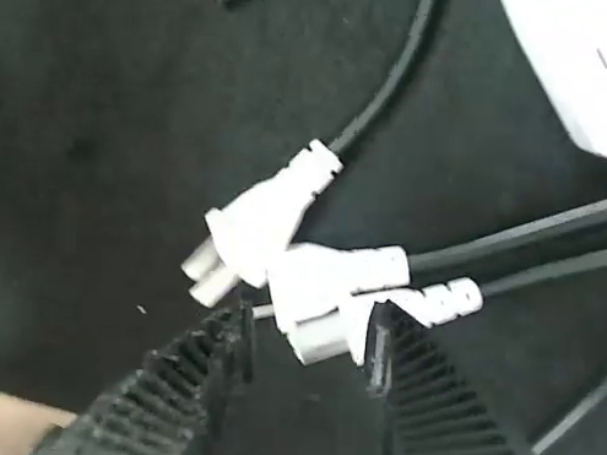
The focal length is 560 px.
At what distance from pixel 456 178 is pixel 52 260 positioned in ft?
0.405

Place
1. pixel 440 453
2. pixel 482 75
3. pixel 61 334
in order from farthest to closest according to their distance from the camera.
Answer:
pixel 61 334, pixel 482 75, pixel 440 453

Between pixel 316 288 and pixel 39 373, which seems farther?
pixel 39 373

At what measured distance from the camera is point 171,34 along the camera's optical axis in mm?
146

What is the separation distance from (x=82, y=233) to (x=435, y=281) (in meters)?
0.106

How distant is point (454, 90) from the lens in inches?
5.71

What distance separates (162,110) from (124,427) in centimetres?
9.1

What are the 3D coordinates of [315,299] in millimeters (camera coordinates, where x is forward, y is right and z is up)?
(160, 4, -21)

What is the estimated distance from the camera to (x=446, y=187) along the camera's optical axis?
0.503 ft

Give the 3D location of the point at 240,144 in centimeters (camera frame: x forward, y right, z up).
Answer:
(15.4, -1.7, 2.3)

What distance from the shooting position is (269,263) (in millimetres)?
162

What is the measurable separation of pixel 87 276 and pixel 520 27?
139mm

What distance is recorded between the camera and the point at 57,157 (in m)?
0.161

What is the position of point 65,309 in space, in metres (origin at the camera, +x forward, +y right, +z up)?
(0.178, -0.077, -0.026)

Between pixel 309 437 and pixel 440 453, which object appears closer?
pixel 440 453

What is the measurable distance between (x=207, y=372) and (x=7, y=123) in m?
0.102

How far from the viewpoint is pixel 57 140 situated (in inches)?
6.25

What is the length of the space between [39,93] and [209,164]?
5.0 cm

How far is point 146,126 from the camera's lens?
0.155 m

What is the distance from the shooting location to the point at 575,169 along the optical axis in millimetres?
149

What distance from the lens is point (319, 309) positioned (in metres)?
0.161

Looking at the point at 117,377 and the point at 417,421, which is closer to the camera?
the point at 417,421

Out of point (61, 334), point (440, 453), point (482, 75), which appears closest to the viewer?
point (440, 453)
